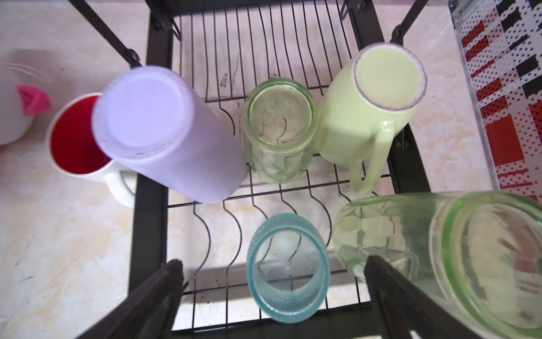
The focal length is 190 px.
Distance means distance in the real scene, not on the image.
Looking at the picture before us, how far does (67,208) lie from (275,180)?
285 millimetres

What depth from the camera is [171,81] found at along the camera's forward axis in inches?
4.69

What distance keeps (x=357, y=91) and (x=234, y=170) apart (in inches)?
5.27

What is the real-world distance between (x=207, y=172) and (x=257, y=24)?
272 mm

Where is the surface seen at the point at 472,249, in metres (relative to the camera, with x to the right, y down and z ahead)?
(0.091, 0.036, 0.087)

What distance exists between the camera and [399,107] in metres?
0.142

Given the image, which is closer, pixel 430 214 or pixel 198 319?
pixel 430 214

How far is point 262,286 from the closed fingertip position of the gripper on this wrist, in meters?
0.041

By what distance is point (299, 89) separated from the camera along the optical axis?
16.3 centimetres

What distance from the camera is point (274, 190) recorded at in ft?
0.826

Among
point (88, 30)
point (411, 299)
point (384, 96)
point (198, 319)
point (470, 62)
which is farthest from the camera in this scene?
point (470, 62)

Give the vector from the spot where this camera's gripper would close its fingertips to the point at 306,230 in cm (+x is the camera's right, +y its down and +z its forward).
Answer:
(2.2, -1.1, 3.3)

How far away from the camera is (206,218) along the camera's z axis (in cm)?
24.7

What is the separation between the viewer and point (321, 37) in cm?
30.6

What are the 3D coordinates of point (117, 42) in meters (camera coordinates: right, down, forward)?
(-0.139, -0.104, 0.169)

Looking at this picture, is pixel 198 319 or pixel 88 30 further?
pixel 88 30

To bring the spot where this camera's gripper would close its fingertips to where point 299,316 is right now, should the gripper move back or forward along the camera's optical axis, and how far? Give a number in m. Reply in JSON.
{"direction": "forward", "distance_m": 0.021}

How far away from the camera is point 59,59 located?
1.024 ft

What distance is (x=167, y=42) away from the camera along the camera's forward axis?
0.880 feet

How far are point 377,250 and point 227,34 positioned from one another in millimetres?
343

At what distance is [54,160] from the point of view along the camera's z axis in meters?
0.186

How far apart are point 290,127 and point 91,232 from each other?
290mm

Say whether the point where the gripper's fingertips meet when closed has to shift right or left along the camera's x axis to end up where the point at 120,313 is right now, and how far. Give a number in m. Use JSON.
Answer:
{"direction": "left", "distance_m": 0.047}

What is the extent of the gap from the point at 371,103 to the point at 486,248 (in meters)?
0.100

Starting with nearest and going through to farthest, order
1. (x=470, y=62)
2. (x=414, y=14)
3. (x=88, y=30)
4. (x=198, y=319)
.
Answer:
1. (x=414, y=14)
2. (x=198, y=319)
3. (x=88, y=30)
4. (x=470, y=62)

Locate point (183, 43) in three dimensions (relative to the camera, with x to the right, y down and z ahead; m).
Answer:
(-0.149, -0.189, 0.313)
